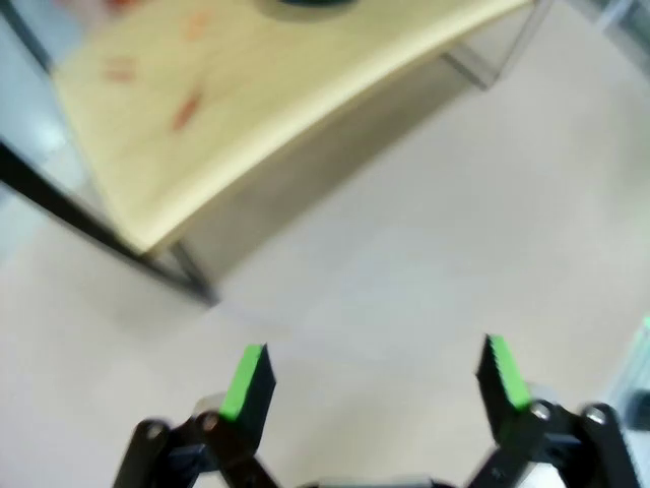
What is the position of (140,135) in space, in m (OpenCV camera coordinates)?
(-0.113, -0.070, 0.199)

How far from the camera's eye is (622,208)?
1.282ft

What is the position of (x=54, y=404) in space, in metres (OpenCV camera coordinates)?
(-0.290, 0.166, 0.292)

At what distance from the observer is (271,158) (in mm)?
203

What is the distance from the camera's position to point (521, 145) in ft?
1.317

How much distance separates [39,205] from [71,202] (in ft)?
0.086

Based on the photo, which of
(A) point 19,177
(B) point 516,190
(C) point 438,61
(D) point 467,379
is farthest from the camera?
(C) point 438,61

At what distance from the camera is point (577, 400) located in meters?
0.325

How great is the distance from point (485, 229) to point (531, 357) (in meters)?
0.148

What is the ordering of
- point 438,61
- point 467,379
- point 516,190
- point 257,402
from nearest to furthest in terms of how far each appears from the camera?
1. point 257,402
2. point 467,379
3. point 516,190
4. point 438,61

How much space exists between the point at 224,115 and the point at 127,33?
0.433 ft

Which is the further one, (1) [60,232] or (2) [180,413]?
(1) [60,232]

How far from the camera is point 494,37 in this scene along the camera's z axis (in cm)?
45.1

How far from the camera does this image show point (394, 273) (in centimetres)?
35.4

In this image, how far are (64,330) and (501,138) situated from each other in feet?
1.798

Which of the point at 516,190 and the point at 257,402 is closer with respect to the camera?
the point at 257,402

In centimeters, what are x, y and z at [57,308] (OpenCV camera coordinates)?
(-29.1, 6.4, 32.3)

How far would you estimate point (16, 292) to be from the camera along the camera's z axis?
322mm

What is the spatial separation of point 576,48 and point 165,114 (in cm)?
66.0

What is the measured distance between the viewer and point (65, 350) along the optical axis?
31.1 centimetres

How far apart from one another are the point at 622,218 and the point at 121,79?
584 millimetres

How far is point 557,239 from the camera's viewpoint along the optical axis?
14.69 inches
